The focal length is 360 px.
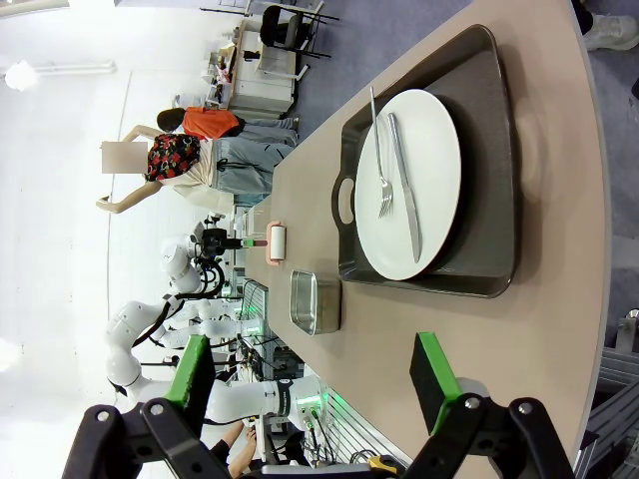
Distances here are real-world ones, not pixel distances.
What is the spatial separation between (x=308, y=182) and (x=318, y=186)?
8.6 centimetres

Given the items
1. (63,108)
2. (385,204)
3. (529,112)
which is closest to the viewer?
(529,112)

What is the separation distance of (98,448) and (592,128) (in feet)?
1.175

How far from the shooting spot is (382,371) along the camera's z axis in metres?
0.536

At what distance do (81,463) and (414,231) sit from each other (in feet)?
1.417

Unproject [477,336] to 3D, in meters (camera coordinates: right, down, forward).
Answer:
(0.168, 0.097, 0.356)

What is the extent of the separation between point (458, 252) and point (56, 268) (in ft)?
17.582

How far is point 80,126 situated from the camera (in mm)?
4236

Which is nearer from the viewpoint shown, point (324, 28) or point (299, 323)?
point (299, 323)

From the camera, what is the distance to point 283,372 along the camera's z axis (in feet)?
7.474

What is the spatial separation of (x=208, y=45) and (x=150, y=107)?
4.082ft

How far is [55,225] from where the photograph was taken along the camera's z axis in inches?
161.81

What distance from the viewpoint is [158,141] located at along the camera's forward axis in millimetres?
1876

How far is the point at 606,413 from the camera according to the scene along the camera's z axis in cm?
56.2

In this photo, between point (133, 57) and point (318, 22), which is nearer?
point (318, 22)

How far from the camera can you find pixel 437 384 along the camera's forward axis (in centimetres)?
10.5

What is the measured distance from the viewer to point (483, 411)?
90 mm

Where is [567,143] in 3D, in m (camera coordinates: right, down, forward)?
(0.215, -0.090, 0.255)

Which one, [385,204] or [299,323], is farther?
[299,323]

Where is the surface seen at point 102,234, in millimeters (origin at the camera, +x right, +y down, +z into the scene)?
(-3042, -172, 4424)

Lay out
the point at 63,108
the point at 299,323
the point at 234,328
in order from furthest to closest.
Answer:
1. the point at 63,108
2. the point at 234,328
3. the point at 299,323

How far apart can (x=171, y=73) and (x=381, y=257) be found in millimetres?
5588

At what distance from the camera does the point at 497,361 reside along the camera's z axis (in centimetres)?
32.5
